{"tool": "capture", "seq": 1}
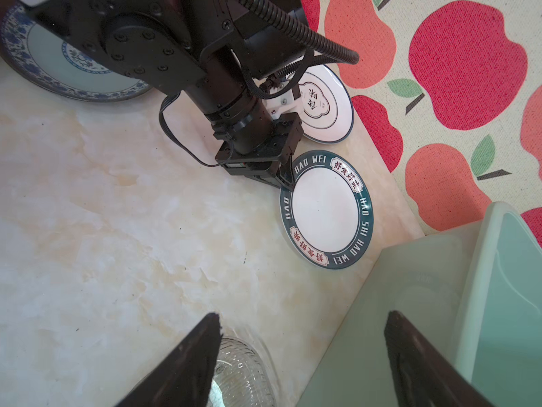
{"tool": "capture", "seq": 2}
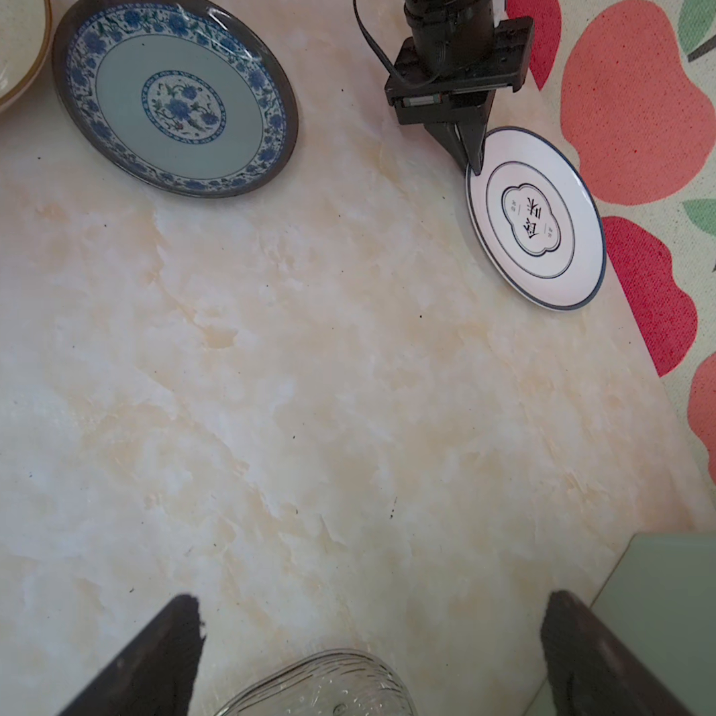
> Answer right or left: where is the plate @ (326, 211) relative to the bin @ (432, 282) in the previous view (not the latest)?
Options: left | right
left
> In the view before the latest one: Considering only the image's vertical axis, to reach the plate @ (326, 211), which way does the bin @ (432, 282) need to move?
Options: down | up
up
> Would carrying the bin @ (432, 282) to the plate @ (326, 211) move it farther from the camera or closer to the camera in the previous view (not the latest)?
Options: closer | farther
farther
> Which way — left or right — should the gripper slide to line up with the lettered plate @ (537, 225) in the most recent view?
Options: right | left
right
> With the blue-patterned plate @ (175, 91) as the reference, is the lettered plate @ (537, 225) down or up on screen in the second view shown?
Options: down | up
down
